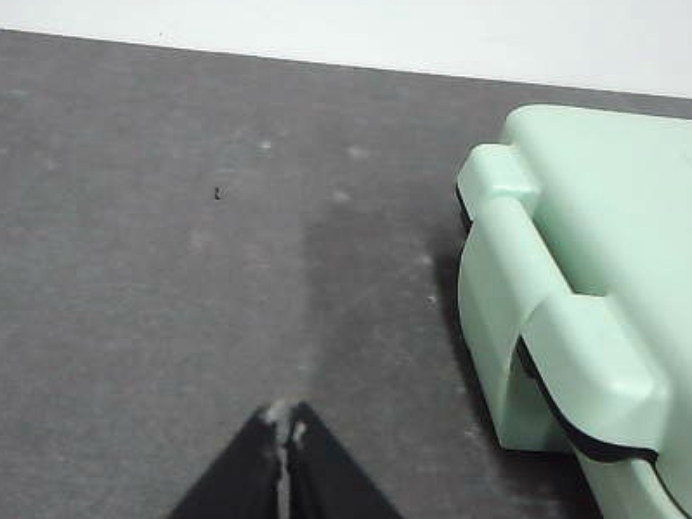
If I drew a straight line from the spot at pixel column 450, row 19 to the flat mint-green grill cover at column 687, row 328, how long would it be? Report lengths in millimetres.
about 514 millimetres

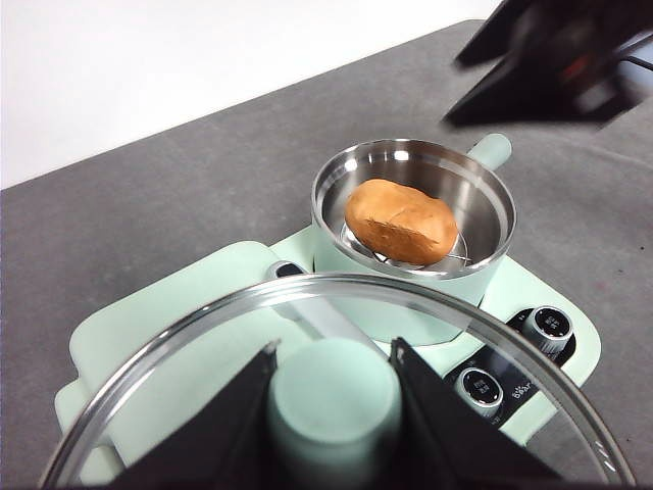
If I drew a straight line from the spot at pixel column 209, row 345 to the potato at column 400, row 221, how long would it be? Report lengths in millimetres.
about 166 millimetres

